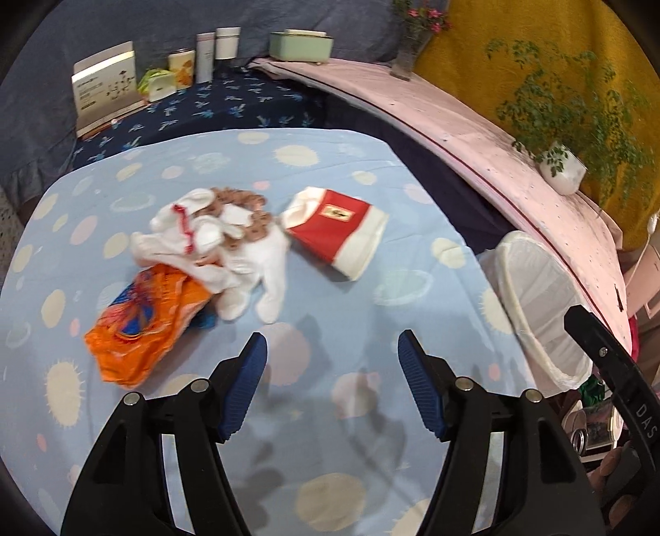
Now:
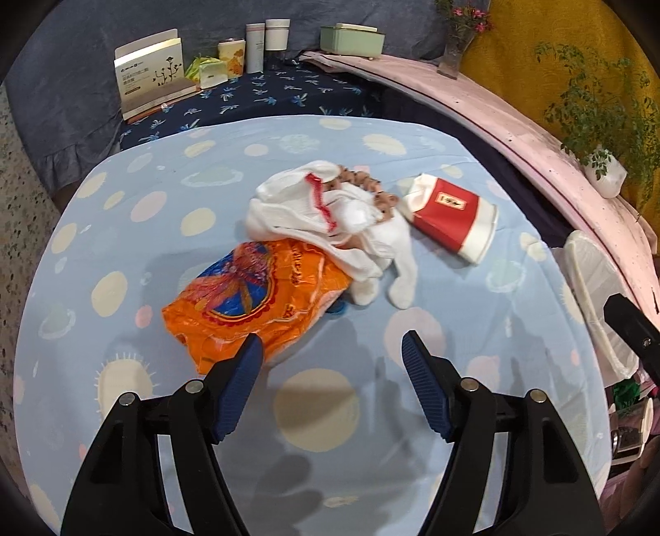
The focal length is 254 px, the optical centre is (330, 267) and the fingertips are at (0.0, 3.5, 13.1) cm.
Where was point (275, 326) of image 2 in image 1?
[151, 338]
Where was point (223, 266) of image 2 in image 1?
[128, 293]
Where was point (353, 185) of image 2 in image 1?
[234, 206]
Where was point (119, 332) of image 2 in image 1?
[59, 340]
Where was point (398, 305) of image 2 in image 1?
[264, 320]
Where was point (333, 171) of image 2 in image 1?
[208, 197]
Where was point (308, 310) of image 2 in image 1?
[171, 322]
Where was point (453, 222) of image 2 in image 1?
[329, 235]
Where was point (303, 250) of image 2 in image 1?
[171, 271]
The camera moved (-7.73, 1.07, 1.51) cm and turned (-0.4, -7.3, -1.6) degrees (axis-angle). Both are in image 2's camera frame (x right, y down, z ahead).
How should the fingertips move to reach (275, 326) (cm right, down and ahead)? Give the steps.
Same point in image 1: (151, 338)
Lens distortion: too large to triangulate
Depth by eye: about 13.1 cm
Right of the camera: about -3.0 cm
Down from the camera: about 3.1 cm
Offset = (right, down, depth) - fingertips = (-3.0, 3.1, 13.1) - (0.0, 3.5, 13.1) = (-3.0, -0.4, 0.0) cm
Between the fingers? maybe
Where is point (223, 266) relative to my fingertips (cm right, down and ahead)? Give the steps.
Same point in image 1: (128, 293)
Lens distortion: too large to triangulate
Depth by eye: about 15.3 cm
Right of the camera: about -6.9 cm
Down from the camera: about -0.1 cm
Offset = (right, down, depth) - fingertips = (-6.9, -0.1, 15.3) - (0.0, 3.5, 13.1) = (-6.9, -3.6, 2.2) cm
Between the fingers? no
